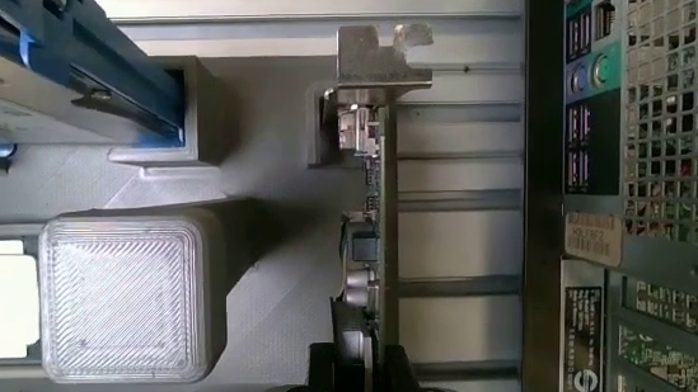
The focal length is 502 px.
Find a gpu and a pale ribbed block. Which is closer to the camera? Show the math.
Gpu: at (365, 238), depth ~ 14.9 cm
Pale ribbed block: at (124, 297), depth ~ 7.9 cm
Depths: 7.9 < 14.9
Answer: pale ribbed block
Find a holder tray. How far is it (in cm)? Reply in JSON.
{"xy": [276, 265], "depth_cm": 22.3}
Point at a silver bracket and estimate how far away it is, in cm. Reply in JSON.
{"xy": [379, 57], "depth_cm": 12.8}
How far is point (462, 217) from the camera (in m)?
0.227
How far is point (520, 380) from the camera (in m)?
0.217
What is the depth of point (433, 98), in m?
0.225
